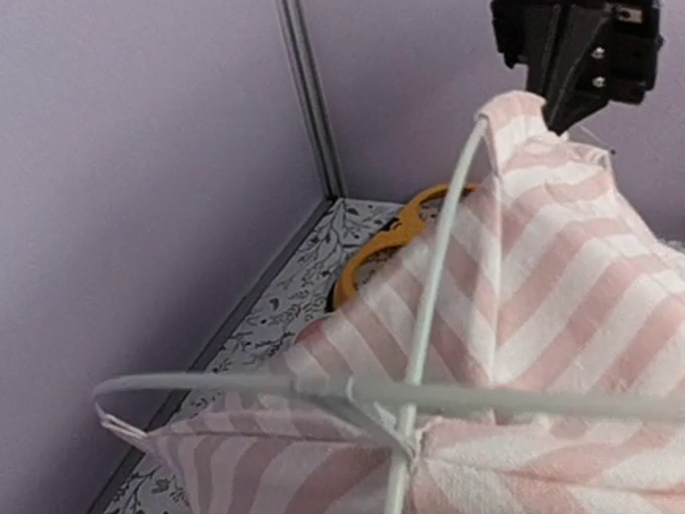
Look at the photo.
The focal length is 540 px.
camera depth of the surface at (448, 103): 0.82 m.
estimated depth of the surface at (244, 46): 0.76 m.
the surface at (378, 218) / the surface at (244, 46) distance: 0.36 m.
